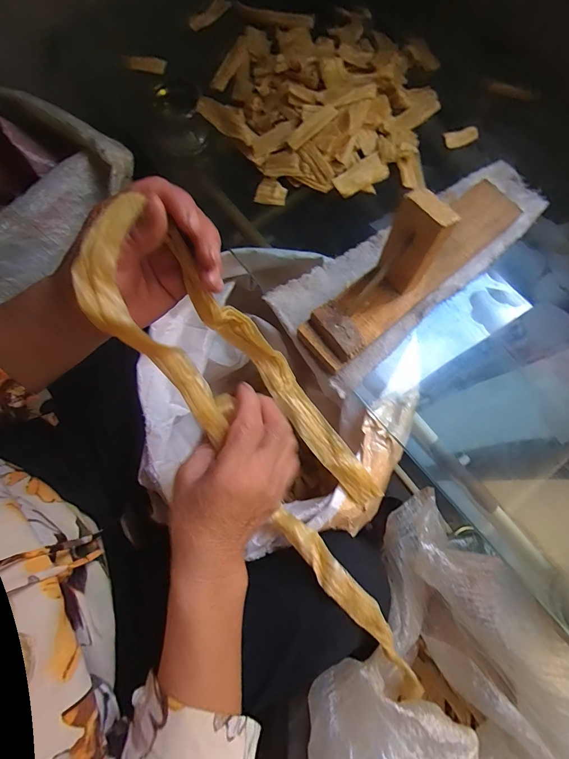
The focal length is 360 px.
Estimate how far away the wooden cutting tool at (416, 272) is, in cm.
33.6
